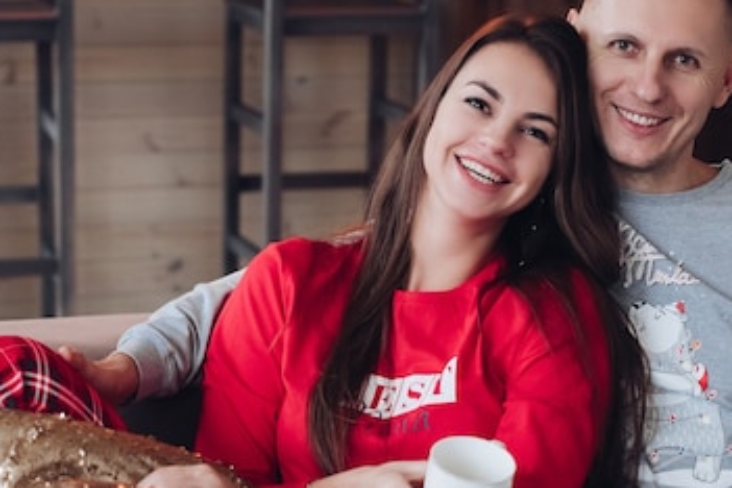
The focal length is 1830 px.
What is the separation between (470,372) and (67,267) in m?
2.24

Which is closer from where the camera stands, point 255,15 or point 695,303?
point 695,303

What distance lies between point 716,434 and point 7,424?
28.0 inches

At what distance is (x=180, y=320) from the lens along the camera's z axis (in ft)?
6.83

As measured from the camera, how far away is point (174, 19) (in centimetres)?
420

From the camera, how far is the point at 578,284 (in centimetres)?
191

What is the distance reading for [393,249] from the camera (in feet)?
6.58

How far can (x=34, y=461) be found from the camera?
1707 millimetres

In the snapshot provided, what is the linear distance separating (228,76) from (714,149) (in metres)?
2.03

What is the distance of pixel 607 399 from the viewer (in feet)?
6.12

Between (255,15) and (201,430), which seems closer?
(201,430)

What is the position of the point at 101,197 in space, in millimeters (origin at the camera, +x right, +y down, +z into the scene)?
(-612, -108, 4263)

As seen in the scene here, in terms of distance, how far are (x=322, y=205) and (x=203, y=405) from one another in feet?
7.85

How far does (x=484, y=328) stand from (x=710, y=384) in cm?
24

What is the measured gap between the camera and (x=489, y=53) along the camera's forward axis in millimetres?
1936

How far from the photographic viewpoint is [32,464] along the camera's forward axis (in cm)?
171

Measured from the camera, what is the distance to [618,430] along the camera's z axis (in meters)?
1.88

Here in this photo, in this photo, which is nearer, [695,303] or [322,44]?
[695,303]

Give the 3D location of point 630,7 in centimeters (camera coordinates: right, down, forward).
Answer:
(28, -25, 192)

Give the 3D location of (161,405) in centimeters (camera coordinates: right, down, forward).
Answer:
(-23, 19, 210)

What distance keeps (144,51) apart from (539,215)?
7.77ft
